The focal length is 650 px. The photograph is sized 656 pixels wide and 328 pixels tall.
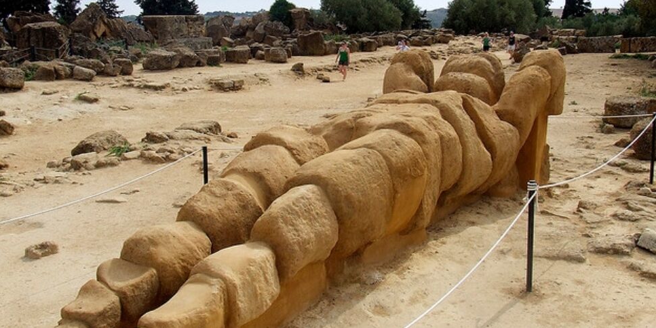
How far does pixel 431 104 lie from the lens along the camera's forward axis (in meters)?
6.61

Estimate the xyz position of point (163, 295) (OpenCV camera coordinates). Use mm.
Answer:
(-1080, 861, 4304)

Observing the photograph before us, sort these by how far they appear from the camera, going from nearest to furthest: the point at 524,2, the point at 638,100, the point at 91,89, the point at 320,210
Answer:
the point at 320,210, the point at 638,100, the point at 91,89, the point at 524,2

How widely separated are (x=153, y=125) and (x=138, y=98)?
252 centimetres

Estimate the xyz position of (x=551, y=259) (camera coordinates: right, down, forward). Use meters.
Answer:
(2.07, 0.88, 6.06)

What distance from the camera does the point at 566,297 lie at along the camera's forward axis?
210 inches

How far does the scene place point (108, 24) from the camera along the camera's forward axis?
2678 centimetres

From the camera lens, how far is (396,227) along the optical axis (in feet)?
18.6

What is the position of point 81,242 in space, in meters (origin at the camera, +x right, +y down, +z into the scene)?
(-2.61, 0.83, 6.94)

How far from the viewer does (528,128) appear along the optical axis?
7.54 metres

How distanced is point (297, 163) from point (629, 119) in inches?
348

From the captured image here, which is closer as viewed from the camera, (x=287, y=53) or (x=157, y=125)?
(x=157, y=125)

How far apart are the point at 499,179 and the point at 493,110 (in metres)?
0.79

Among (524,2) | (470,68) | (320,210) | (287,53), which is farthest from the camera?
(524,2)

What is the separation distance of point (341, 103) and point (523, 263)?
11.0 metres

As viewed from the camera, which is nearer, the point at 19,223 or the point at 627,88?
the point at 19,223

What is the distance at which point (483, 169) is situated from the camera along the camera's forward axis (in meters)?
6.73

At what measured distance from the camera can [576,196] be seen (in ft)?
26.2

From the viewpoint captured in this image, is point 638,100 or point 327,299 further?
point 638,100

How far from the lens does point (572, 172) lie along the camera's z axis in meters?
9.20

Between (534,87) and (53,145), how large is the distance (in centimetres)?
860

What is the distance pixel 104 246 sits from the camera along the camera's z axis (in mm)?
6815

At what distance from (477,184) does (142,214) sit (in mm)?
3906
